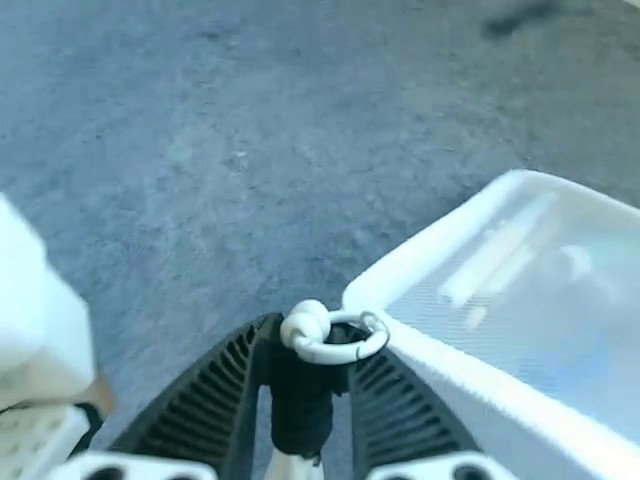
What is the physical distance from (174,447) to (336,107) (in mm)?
277

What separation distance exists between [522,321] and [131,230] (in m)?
0.218

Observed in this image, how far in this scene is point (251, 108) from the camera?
0.319 metres

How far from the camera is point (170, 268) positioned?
0.243m

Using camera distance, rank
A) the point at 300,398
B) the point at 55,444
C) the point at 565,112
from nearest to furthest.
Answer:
1. the point at 300,398
2. the point at 55,444
3. the point at 565,112

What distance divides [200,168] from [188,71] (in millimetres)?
104

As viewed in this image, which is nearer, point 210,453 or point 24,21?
point 210,453

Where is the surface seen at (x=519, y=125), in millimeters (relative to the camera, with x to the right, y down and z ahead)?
(131, -81, 317)

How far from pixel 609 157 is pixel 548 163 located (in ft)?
0.144

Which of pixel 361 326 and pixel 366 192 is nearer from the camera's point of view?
pixel 361 326

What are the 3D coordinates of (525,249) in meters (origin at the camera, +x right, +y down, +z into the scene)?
(0.110, 0.005, 0.256)

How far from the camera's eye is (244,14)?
0.385 metres

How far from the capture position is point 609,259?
0.255m

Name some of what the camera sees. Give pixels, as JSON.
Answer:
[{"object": "white zipper ring", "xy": [330, 335]}]

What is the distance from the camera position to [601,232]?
0.872 ft

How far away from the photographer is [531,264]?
25.0 cm

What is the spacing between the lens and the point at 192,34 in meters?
0.369

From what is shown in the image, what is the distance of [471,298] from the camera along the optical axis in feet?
0.778
